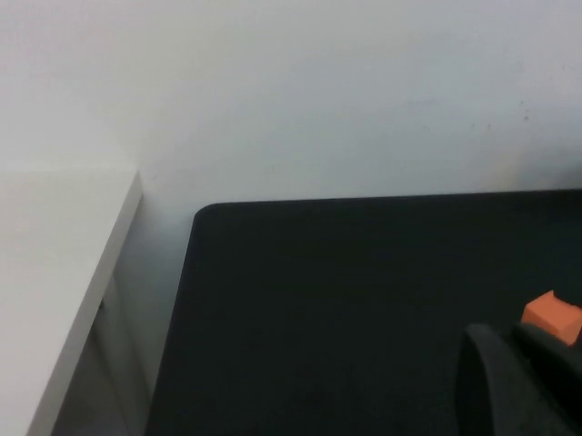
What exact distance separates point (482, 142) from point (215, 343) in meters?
0.408

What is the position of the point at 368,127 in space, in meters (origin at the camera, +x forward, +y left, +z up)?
(0.672, -0.092, 0.117)

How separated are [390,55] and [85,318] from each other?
0.424 m

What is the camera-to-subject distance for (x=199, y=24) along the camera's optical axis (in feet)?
1.962

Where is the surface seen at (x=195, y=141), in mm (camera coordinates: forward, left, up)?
(675, 120, 100)

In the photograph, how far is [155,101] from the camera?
64.5cm

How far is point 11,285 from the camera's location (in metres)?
0.540

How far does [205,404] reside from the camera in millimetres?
468

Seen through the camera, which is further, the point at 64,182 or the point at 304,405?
the point at 64,182

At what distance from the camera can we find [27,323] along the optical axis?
0.497 meters

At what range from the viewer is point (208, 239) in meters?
0.664

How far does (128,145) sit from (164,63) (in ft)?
0.382

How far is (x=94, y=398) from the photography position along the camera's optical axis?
2.509 feet

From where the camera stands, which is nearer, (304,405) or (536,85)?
(304,405)

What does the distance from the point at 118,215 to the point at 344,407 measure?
1.110ft

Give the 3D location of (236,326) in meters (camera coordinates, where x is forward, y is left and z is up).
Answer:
(0.542, 0.055, -0.101)

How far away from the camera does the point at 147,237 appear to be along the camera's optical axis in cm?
75.4

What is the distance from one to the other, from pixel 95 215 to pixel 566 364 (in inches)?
23.77

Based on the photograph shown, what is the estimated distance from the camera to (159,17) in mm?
593

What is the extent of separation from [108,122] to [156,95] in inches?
2.72
